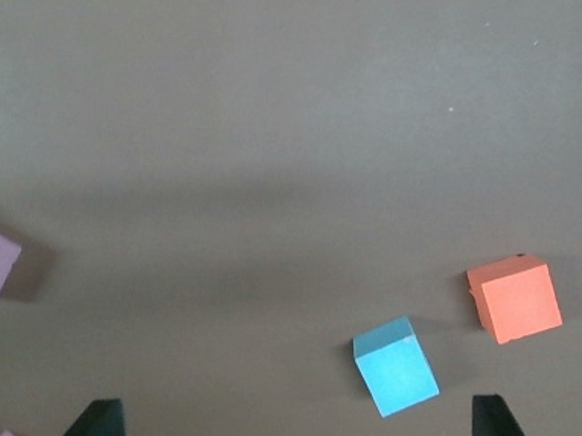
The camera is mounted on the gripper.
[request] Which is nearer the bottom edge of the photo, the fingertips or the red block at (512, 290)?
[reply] The fingertips
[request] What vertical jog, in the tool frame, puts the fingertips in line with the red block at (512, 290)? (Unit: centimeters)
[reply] 7.2 cm down
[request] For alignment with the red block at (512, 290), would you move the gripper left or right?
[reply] Right
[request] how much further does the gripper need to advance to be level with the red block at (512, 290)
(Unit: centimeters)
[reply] Roughly 35.7 cm
